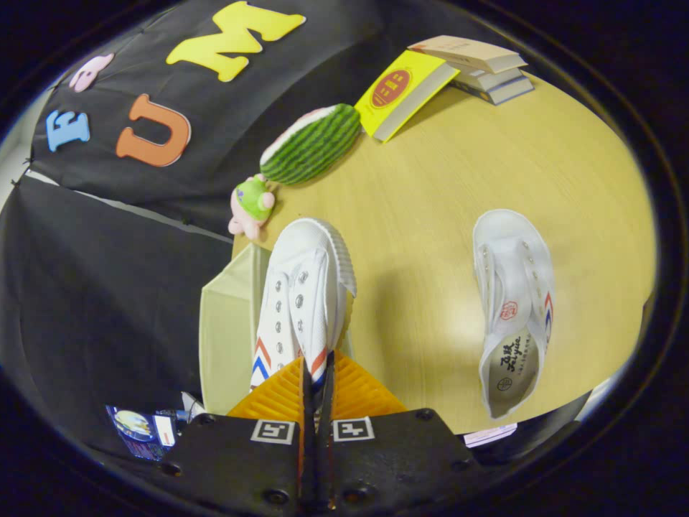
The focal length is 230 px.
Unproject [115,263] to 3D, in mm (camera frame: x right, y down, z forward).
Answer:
(-988, 9, 660)

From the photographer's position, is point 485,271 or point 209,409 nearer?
point 485,271

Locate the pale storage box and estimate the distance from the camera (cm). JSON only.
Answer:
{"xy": [227, 337], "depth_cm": 36.8}

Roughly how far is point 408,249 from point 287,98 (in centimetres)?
65.1

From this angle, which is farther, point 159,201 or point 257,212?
point 159,201

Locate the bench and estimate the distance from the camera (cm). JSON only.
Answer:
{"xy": [442, 180], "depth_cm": 32.0}

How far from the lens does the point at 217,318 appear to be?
1.211ft

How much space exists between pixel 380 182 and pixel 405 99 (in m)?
0.202

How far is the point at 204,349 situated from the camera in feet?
1.054

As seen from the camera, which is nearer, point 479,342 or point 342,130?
point 479,342

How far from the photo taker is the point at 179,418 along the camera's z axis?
0.584m

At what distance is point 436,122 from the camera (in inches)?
13.96

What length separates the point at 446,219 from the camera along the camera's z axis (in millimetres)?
299

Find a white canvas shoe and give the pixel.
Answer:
(303, 294)

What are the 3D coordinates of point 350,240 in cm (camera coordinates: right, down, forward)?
(1.1, -3.7, 41.0)

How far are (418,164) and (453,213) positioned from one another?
133 millimetres

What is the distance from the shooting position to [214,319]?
0.364 meters

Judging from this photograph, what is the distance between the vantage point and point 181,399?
2.328 ft

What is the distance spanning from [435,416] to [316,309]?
0.088 meters

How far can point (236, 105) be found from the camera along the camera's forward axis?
53.8 centimetres
